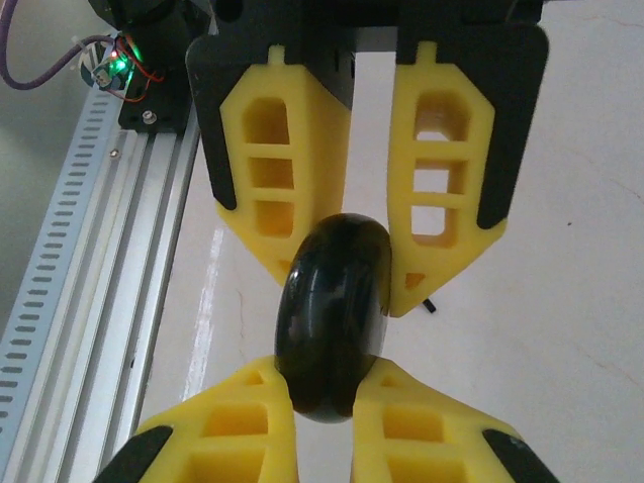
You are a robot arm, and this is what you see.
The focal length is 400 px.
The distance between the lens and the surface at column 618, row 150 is 36.7 cm.
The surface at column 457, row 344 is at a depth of 30.9 cm.
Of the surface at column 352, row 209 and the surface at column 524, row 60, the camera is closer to the surface at column 524, row 60.
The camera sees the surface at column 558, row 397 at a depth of 29.1 cm.
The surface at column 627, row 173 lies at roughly 35.7 cm from the camera.
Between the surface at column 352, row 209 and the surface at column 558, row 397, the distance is 21.6 cm.
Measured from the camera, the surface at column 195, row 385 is 30.9 cm away.
